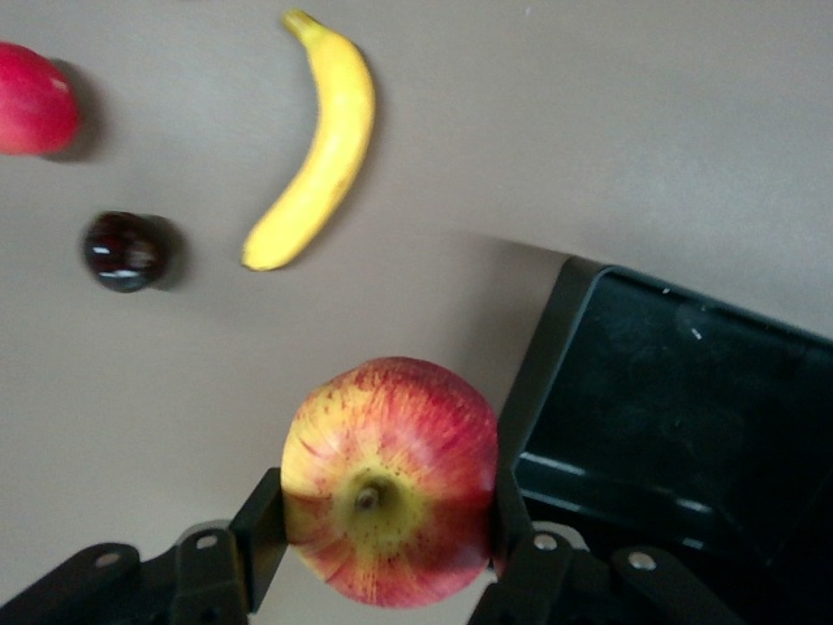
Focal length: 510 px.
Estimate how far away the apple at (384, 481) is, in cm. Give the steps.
Actual size: about 5.9 cm
Endpoints: (282, 475), (493, 488)
Apparent size = sqrt((493 - 282)^2 + (488 - 475)^2) = 211 px
Distance = focal length * actual size / apparent size = 510 * 5.9 / 211 = 14.3 cm
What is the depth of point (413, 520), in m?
0.133
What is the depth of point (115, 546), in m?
0.109
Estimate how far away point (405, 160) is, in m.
0.393
